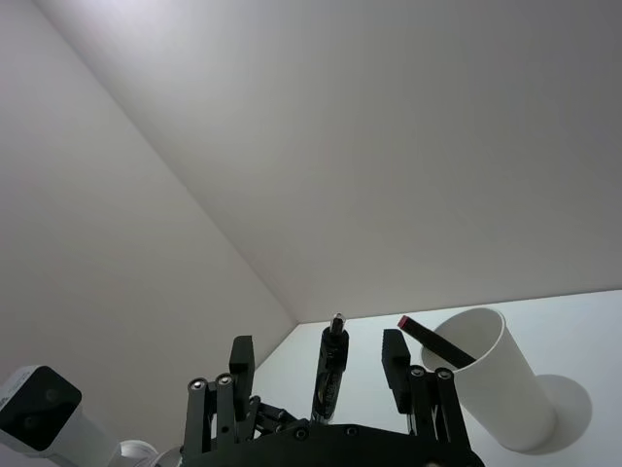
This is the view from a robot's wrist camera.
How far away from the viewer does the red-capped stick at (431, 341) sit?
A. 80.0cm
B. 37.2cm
B
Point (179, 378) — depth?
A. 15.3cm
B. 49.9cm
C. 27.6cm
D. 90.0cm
D
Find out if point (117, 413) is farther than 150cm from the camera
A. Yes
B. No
B
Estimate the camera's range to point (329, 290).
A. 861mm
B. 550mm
A
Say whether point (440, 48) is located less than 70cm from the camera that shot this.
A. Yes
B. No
A
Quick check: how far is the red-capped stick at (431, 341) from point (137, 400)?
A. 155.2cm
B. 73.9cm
B
